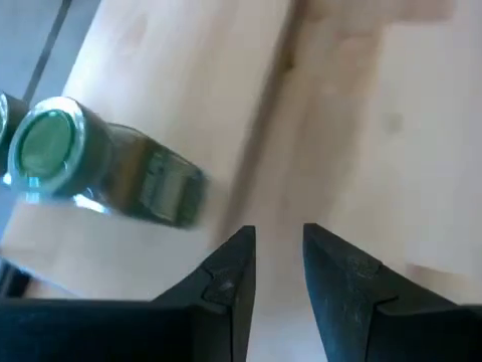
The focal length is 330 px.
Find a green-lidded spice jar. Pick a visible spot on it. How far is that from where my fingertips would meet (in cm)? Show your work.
Where the fingertips would meet: pixel (276, 240), depth ≈ 11.0 cm
Green-lidded spice jar: pixel (86, 162), depth ≈ 13.2 cm
Forward = object depth - fingertip depth = 13.2 - 11.0 = 2.2 cm
Right of the fingertips ≈ -7.5 cm
Down from the fingertips ≈ -2.8 cm
Distance = sqrt(forward^2 + right^2 + down^2) = sqrt(2.2^2 + (-7.5)^2 + (-2.8)^2) = 8.3 cm
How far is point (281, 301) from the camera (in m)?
0.233
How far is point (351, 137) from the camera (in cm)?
24.6
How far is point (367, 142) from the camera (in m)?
0.241
